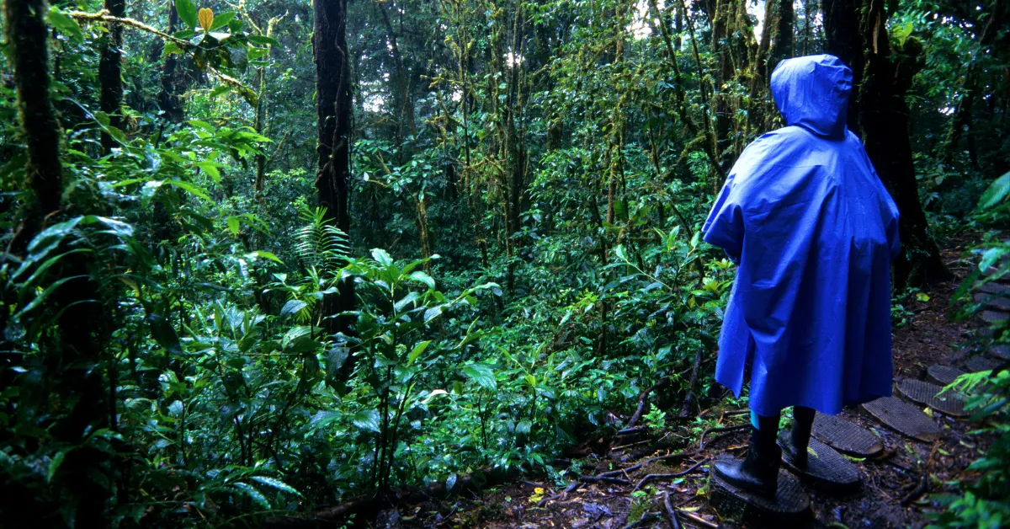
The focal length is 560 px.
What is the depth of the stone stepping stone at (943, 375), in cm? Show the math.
Edge pixels: (927, 367), (963, 373)
Physical size ≈ 24.6 cm
Apparent size = √((963 − 927)² + (373 − 367)²) = 36 px
Distance from the camera = focal length × physical size / apparent size = 560 × 24.6 / 36 = 382.7 cm
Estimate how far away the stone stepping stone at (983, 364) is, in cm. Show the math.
Edge pixels: (964, 367), (997, 362)
Physical size ≈ 22.3 cm
Apparent size = √((997 − 964)² + (367 − 362)²) = 33 px
Distance from the camera = focal length × physical size / apparent size = 560 × 22.3 / 33 = 378.4 cm
